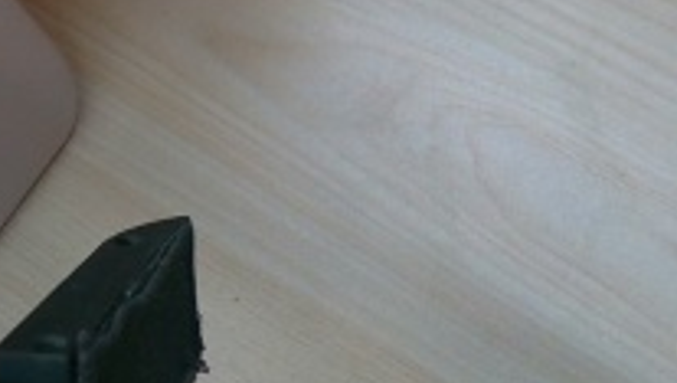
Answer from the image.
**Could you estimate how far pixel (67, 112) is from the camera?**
~209 mm

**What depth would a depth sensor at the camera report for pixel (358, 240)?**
~208 mm

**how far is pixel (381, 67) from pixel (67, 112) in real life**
~93 mm

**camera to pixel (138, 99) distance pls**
~222 mm

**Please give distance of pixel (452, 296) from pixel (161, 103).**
~106 mm

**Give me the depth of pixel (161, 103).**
~222 mm

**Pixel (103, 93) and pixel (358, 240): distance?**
~91 mm

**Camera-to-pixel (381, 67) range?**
~223 mm

